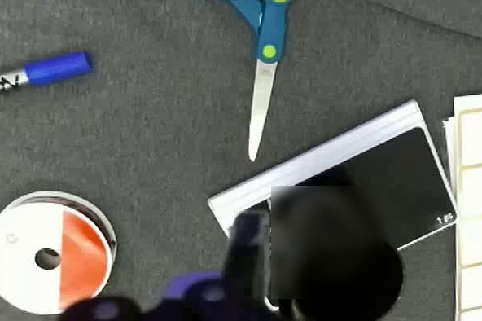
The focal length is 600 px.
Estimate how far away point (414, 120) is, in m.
0.519
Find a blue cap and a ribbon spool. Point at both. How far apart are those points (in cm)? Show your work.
Blue cap: at (67, 66), depth ≈ 44.5 cm
Ribbon spool: at (49, 239), depth ≈ 47.6 cm
Difference in the image plane ≈ 13.5 cm
Depth difference = 47.6 − 44.5 = 3.1 cm
Distance = √(difference in the image plane² + depth difference²) = √(13.5² + 3.1²) = 13.9 cm
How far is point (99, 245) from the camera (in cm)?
48.5
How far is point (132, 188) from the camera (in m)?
0.501
